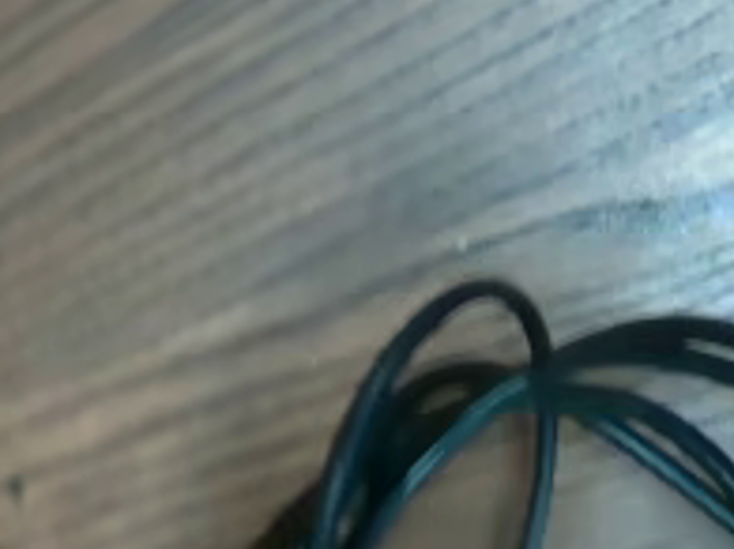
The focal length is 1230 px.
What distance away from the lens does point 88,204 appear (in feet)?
0.827

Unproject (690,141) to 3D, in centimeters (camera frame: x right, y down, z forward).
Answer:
(6.3, -2.6, 23.3)

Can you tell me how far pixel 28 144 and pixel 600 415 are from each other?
0.124 metres

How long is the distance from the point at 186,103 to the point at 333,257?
42 millimetres

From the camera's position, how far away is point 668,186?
9.20 inches

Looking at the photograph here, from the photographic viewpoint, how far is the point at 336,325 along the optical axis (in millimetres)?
243

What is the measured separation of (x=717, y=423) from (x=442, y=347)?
0.182 ft

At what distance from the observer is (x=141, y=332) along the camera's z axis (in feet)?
0.818

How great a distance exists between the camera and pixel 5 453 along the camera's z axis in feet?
0.829

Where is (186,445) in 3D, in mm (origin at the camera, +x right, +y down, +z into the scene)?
(-34, 34, 247)

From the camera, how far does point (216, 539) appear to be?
0.245 metres

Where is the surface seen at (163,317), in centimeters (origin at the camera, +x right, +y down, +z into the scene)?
(-3.9, 0.9, 24.9)

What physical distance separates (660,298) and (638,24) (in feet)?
0.177

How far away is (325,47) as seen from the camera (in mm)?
246

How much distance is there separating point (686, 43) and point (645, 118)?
1.7 cm

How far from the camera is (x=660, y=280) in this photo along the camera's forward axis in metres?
0.233

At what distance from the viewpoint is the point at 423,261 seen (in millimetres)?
241

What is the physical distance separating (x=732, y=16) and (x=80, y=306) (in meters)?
0.140
